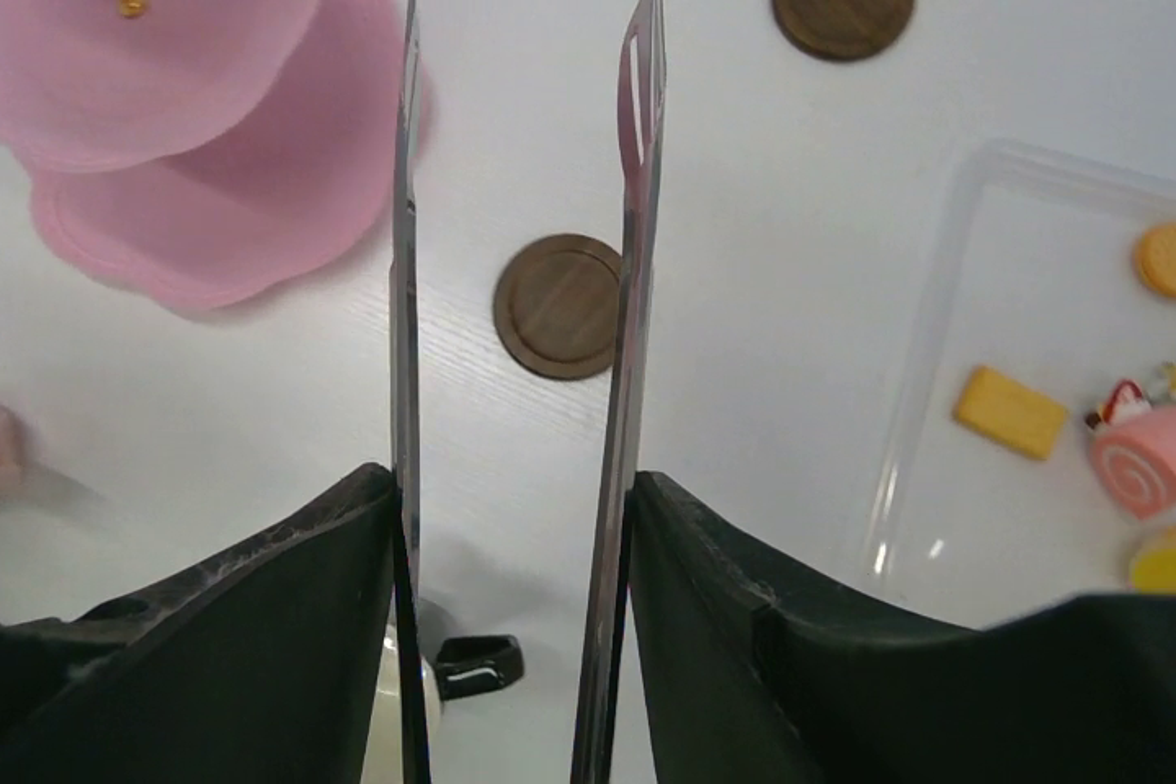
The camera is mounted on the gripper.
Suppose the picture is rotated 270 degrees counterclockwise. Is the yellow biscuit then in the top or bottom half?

bottom

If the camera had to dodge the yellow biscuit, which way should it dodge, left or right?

left

